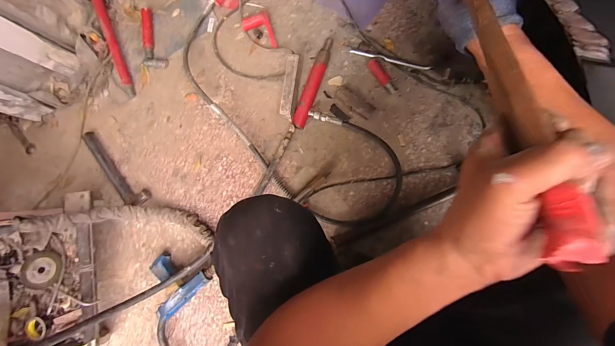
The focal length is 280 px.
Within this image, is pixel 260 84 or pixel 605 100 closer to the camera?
pixel 605 100

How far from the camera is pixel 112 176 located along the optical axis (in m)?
0.855

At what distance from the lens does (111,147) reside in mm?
881

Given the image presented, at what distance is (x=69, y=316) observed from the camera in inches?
28.86

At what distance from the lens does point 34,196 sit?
3.007ft

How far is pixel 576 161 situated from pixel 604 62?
8.20 inches

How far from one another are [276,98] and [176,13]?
438 mm

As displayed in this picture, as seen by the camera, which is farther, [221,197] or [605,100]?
[221,197]

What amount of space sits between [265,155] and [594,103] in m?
0.661

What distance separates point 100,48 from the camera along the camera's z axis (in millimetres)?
895

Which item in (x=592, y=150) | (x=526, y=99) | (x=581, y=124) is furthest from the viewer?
(x=581, y=124)

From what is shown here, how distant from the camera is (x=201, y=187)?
2.705 ft

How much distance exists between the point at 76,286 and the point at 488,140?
0.982m

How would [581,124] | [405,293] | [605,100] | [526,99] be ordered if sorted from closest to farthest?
[526,99] → [405,293] → [581,124] → [605,100]

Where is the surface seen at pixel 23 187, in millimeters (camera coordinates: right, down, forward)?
(-968, 51, 939)

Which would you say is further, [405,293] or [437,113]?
[437,113]

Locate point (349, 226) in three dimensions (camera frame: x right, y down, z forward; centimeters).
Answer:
(11.5, 14.7, 74.9)

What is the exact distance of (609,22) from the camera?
0.827 ft

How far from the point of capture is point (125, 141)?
0.876 m

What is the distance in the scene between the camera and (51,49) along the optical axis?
0.814 metres

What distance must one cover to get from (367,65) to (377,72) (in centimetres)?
3.7

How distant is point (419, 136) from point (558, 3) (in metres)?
0.482

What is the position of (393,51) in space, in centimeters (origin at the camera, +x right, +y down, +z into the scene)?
(23.6, -33.2, 75.3)
